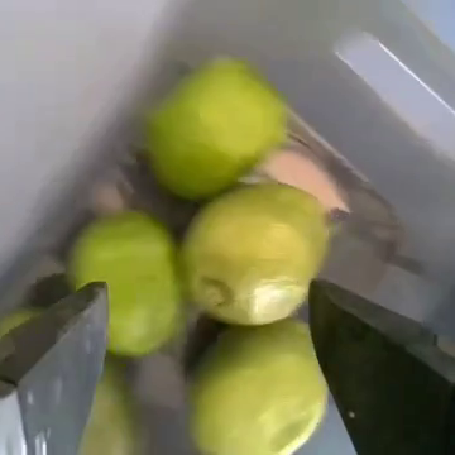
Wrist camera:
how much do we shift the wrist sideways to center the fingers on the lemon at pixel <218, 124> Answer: Right 0.3 centimeters.
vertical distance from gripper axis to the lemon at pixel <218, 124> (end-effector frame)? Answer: Up 3.9 centimeters.
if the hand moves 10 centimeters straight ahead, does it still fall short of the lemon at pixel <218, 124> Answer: Nope.
